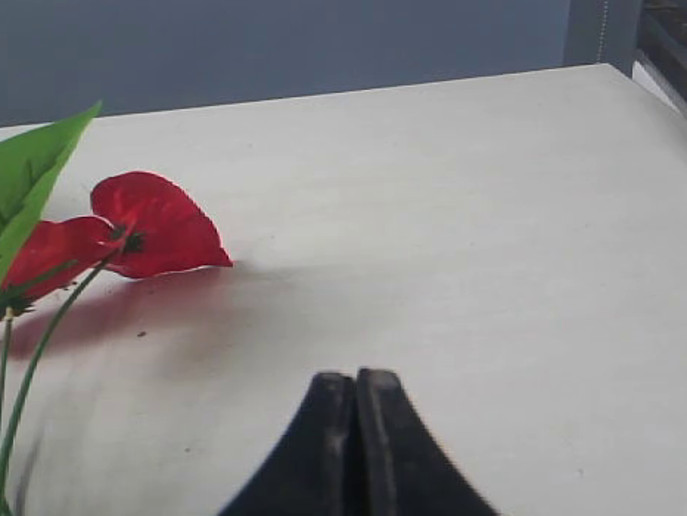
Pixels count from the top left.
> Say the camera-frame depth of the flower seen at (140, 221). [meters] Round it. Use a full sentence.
The flower seen at (140, 221) sits 0.40 m from the camera.
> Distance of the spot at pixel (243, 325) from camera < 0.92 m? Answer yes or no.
yes
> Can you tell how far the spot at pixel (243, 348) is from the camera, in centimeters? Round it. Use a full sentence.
The z-distance from the camera to the spot at pixel (243, 348) is 41 cm.
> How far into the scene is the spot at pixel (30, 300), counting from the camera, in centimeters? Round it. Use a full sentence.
Seen from the camera, the spot at pixel (30, 300) lies at a depth of 38 cm.
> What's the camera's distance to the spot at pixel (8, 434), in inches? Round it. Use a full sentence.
The range from the camera to the spot at pixel (8, 434) is 14 in.
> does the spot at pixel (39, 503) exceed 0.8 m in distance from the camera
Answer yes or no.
no
